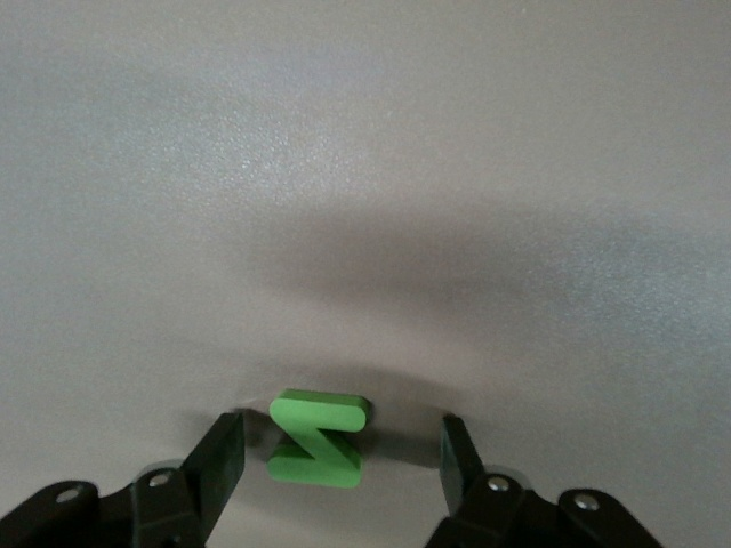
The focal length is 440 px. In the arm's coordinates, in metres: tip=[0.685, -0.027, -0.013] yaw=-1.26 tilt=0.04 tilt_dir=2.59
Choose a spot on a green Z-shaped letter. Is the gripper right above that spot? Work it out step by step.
Green Z-shaped letter: pixel (318, 440)
Where the gripper would land: (341, 446)
Gap right in the picture ~ -0.006 m
Gap up in the picture ~ 0.011 m
Picture right, in the arm's axes = (cos(yaw), sin(yaw)) = (cos(-1.26), sin(-1.26)) = (0.306, -0.952)
Picture up, in the arm's axes = (-sin(yaw), cos(yaw)) = (0.952, 0.306)
Move = gap right * picture right + gap up * picture up = -0.006 * (0.306, -0.952) + 0.011 * (0.952, 0.306) = (0.009, 0.009) m
New position = tip + move = (0.685, -0.027) + (0.009, 0.009) = (0.694, -0.018) m
Distance to move = sqrt(0.009**2 + 0.009**2) = 0.013 m
Lined up (within 0.02 m)? 0.013 < 0.02, so yes
